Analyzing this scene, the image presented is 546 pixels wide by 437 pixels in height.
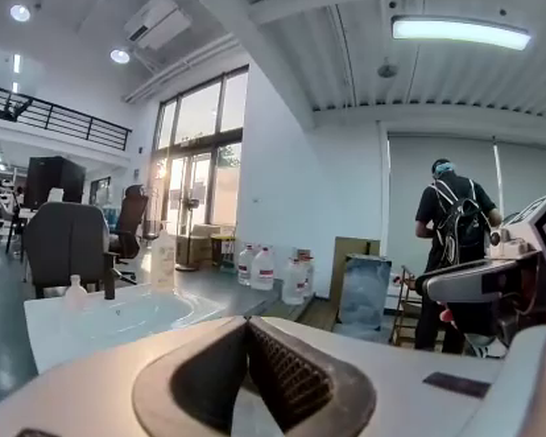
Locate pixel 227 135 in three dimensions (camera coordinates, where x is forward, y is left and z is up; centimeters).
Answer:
(406.1, 95.5, 181.5)

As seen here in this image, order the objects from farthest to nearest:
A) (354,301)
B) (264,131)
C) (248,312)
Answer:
1. (264,131)
2. (354,301)
3. (248,312)

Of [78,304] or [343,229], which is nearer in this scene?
[78,304]

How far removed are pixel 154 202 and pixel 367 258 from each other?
512.8 centimetres

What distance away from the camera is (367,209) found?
2753mm

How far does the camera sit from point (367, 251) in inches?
102.75

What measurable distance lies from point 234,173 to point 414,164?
3200mm

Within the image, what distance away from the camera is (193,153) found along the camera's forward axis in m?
4.47

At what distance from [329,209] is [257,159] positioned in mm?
1524

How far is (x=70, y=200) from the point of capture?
1273 millimetres

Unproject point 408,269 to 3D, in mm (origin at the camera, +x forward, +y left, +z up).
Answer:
(1682, -1255, -468)

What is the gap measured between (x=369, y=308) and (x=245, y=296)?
1.44m

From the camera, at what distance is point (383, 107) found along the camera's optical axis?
8.488ft

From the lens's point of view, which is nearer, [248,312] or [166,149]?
[248,312]

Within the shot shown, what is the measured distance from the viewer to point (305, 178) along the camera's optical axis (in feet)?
10.30

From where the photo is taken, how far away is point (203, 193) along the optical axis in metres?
4.28

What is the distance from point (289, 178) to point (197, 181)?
2.36 metres

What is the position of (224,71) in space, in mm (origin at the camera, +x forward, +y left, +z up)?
(4304, 1122, 3749)

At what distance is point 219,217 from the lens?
4.09 m

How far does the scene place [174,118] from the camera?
4.92 m

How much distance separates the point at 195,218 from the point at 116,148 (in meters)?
4.03

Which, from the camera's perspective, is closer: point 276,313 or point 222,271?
point 276,313

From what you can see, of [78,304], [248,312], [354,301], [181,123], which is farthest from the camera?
[181,123]
